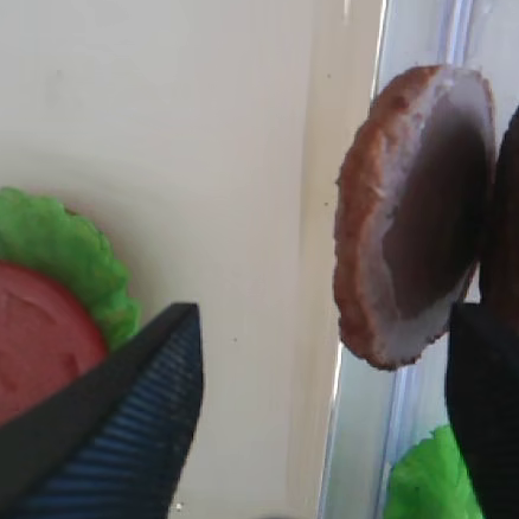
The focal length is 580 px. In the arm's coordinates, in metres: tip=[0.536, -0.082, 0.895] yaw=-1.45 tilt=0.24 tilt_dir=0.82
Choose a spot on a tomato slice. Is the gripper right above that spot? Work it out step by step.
Tomato slice: at (20, 338)
Where the gripper would land: (340, 297)
Offset right in the picture ≈ -0.130 m
Offset up in the picture ≈ -0.039 m
Picture right, in the arm's axes = (cos(yaw), sin(yaw)) = (cos(-1.45), sin(-1.45)) = (0.121, -0.993)
Picture up, in the arm's axes = (-sin(yaw), cos(yaw)) = (0.993, 0.121)
Move = offset right × picture right + offset up × picture up = -0.130 × (0.121, -0.993) + (-0.039) × (0.993, 0.121) = (-0.054, 0.124) m
Goal = tip + move = (0.536, -0.082) + (-0.054, 0.124) = (0.482, 0.042) m
Distance to move = √((-0.054)² + 0.124²) = 0.135 m
Lined up (within 0.02 m)? 0.135 ≥ 0.02, so no
